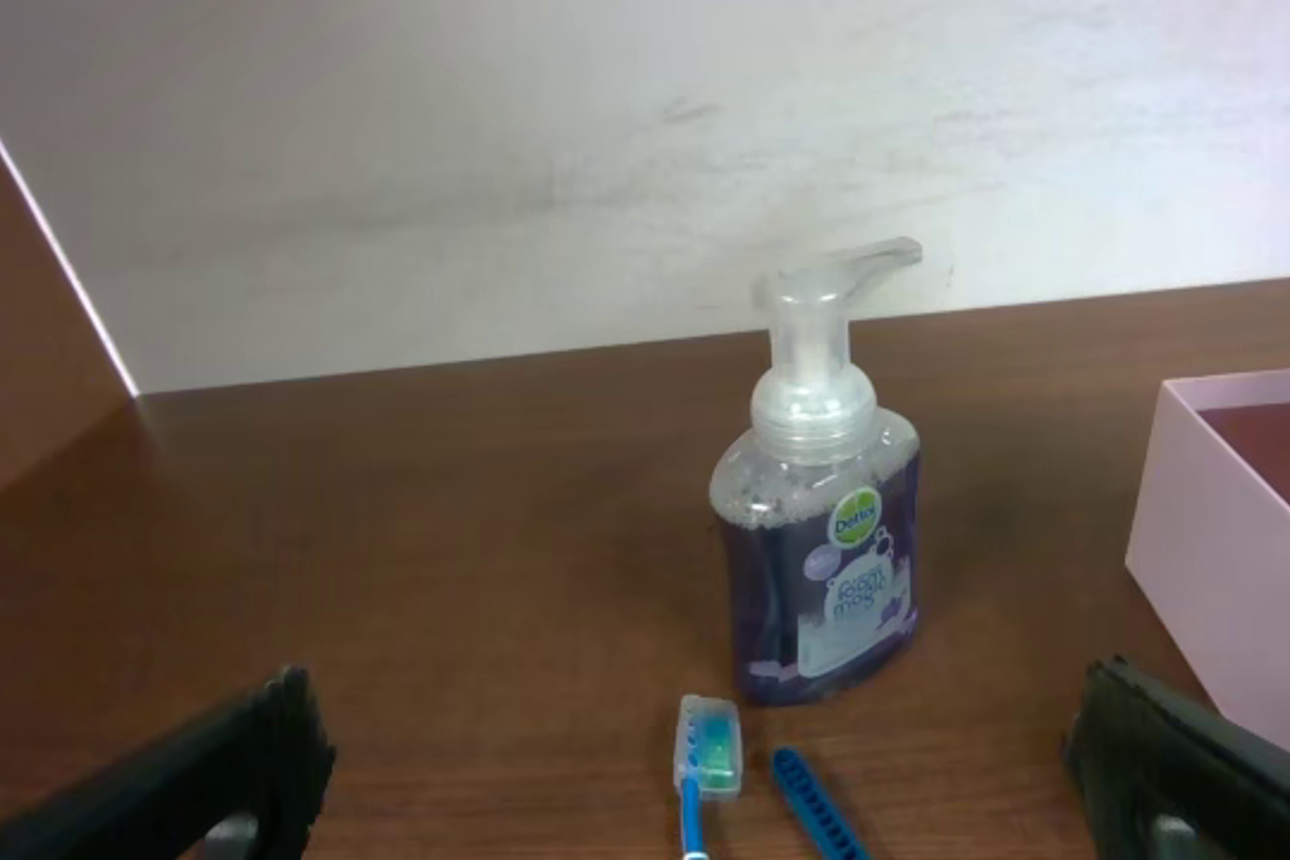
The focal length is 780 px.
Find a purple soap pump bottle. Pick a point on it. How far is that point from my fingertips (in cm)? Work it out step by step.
Where the fingertips would meet: pixel (695, 706), depth: about 9.5 cm
Purple soap pump bottle: pixel (811, 490), depth: about 25.4 cm
Ahead = object depth - fingertip depth = 25.4 - 9.5 = 15.9 cm
Right of the fingertips: about 3.6 cm
Down from the fingertips: about -1.4 cm
Straight-line distance = sqrt(ahead^2 + right^2 + down^2) = sqrt(15.9^2 + 3.6^2 + (-1.4)^2) = 16.4 cm
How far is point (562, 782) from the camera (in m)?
0.29
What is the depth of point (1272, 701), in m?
0.24
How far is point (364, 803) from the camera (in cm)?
28.8
